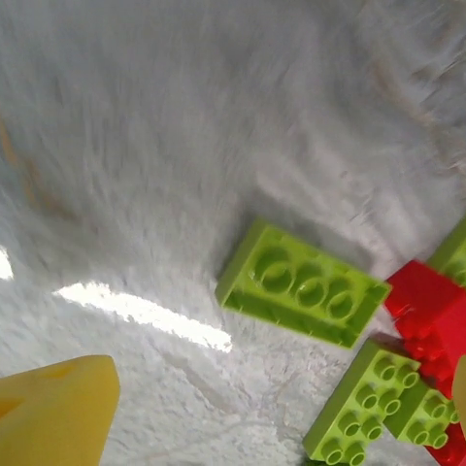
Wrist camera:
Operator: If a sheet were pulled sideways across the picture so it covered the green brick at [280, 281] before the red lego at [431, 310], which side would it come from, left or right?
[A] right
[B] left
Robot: [B]
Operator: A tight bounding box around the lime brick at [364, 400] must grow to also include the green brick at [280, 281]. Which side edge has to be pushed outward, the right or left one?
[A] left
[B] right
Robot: [A]
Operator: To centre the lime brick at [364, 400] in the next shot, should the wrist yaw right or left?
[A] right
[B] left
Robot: [A]
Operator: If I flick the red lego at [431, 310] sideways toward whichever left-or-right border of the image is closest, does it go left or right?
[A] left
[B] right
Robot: [B]
